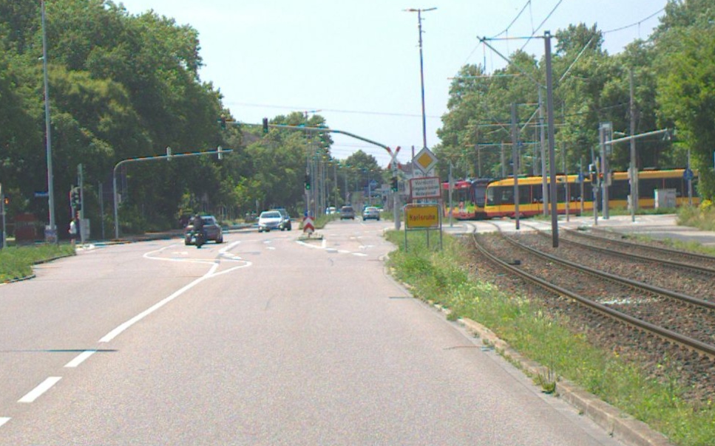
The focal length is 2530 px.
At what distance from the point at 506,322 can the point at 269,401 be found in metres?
11.7

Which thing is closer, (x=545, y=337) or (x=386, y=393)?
(x=386, y=393)

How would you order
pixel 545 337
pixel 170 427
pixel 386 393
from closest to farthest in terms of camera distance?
pixel 170 427 < pixel 386 393 < pixel 545 337

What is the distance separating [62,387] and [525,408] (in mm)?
4125

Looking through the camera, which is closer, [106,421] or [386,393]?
[106,421]

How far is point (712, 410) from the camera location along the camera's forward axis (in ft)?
57.8

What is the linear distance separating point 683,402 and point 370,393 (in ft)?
10.8

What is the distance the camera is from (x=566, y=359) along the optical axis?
77.9 feet

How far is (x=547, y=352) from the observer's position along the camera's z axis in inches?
996

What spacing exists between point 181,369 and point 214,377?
102cm

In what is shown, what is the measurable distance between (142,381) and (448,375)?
294 cm

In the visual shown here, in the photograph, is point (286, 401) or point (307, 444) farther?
point (286, 401)

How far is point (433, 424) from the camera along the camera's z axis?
18.5m

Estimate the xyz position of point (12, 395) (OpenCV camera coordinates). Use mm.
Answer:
(-2776, 1380, 20313)

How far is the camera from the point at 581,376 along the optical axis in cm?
2176

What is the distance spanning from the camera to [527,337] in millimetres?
28116

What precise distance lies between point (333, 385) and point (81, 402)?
2885 mm

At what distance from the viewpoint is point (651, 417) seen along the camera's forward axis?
1740cm

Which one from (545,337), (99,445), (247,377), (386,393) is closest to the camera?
(99,445)

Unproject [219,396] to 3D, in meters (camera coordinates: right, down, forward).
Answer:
(-1.11, 1.40, 20.35)

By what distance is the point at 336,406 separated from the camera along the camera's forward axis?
19.5 m

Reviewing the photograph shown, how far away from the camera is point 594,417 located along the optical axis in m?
18.8

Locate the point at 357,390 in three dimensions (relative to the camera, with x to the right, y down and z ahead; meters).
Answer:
(0.00, 1.40, 21.30)
